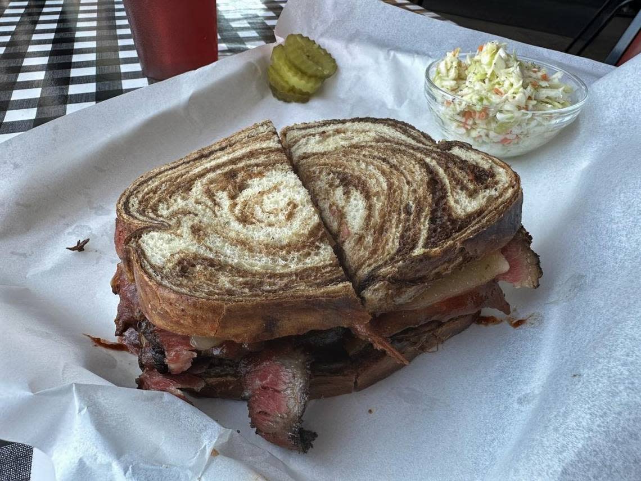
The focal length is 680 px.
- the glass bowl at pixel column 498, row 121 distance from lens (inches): 14.0
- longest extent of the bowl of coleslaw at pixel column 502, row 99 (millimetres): 83
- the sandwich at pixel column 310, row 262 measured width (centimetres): 16.5
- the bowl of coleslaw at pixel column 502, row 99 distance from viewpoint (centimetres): 35.1
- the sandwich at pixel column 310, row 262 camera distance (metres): 0.265
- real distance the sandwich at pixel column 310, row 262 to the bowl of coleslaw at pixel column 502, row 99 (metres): 0.153
